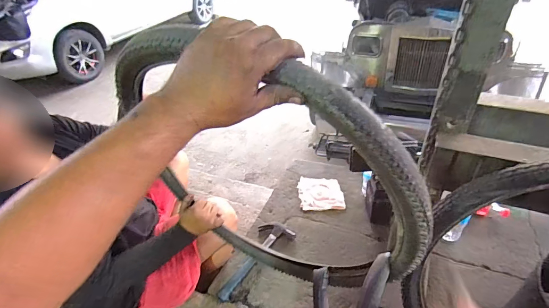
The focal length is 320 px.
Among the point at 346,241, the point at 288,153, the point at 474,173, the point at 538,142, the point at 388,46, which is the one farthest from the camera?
the point at 288,153

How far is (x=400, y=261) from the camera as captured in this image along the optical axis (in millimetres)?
524

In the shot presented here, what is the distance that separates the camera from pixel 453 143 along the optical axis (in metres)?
0.704

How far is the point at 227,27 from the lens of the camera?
0.342m

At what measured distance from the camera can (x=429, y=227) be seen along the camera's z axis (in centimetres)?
44.4

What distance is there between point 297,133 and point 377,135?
8.432ft

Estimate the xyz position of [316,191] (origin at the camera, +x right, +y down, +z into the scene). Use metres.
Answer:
(0.172, 0.156, 1.328)

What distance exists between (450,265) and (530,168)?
55.0 centimetres

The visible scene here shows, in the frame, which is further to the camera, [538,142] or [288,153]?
[288,153]

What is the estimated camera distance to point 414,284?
0.773 metres

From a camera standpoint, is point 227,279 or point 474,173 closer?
point 474,173

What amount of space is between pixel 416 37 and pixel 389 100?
497 mm

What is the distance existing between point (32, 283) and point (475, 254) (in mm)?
1223

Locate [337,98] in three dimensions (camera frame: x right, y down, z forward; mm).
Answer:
(68, -60, 351)

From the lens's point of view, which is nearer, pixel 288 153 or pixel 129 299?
pixel 129 299

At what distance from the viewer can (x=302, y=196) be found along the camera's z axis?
1313 millimetres

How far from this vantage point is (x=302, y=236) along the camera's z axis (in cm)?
117.4

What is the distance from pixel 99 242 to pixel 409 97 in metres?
2.512

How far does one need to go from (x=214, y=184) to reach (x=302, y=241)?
1326mm

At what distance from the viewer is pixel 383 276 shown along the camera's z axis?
541mm

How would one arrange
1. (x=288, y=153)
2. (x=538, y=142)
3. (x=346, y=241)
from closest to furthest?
(x=538, y=142)
(x=346, y=241)
(x=288, y=153)

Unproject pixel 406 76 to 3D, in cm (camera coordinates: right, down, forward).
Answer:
(97.9, -57.3, 239.6)

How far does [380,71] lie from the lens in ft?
8.044
